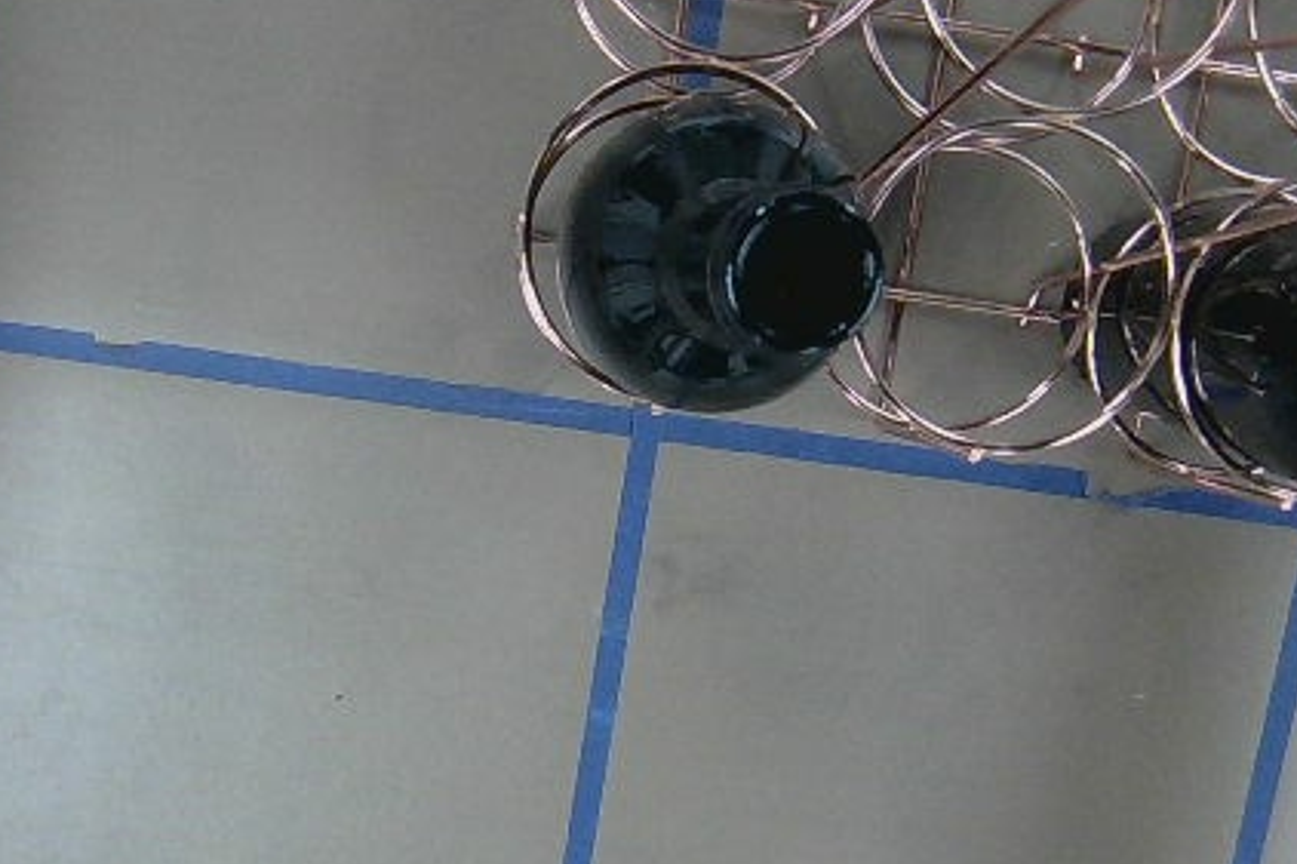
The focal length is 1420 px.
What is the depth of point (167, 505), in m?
0.491
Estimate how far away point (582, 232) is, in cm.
32.2
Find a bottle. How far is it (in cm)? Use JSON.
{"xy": [720, 253], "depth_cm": 23.2}
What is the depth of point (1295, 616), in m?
0.499
